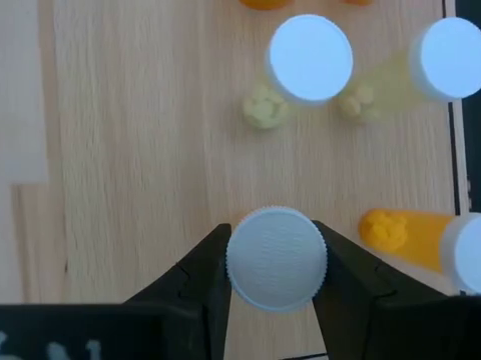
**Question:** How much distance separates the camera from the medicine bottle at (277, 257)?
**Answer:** Estimated at 3 inches.

